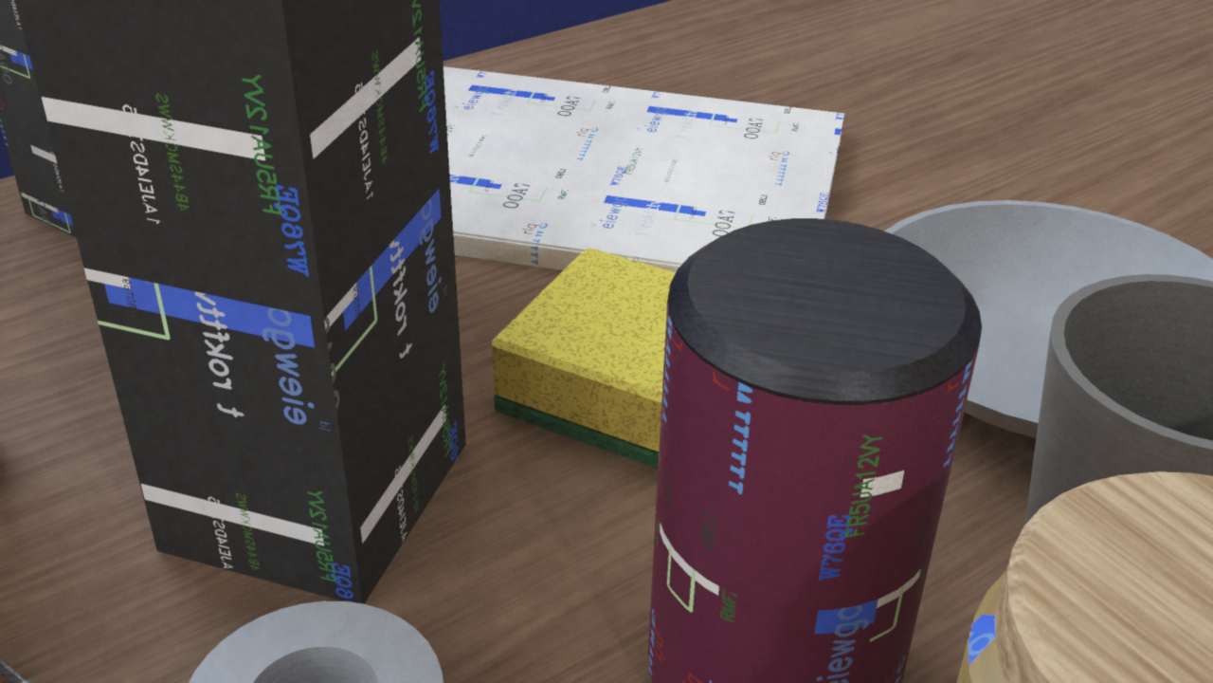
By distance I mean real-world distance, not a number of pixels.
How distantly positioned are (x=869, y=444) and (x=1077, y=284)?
0.26 metres

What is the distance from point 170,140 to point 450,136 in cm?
28.6

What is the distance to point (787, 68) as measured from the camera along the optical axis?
658 millimetres

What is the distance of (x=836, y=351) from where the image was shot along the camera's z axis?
0.844 feet

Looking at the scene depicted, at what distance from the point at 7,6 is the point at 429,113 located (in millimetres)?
215

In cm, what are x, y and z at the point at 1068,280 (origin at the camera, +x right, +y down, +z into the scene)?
(17.2, -2.3, 48.7)

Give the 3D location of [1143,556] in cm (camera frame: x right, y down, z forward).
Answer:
(8.9, 3.6, 21.7)

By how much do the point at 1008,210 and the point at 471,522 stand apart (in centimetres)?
24.2

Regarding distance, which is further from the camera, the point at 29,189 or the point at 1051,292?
the point at 29,189

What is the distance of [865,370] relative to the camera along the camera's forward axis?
0.25m

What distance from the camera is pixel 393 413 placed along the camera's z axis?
0.36 m

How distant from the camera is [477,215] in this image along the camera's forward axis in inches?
20.30

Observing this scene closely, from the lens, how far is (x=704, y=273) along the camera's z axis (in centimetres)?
27.9

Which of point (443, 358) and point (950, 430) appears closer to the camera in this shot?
point (950, 430)

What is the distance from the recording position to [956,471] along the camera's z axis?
0.41m

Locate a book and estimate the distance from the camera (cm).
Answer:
[623, 168], 54.9 cm

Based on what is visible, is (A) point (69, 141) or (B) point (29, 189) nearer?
(A) point (69, 141)

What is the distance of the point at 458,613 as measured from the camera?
36.2 cm
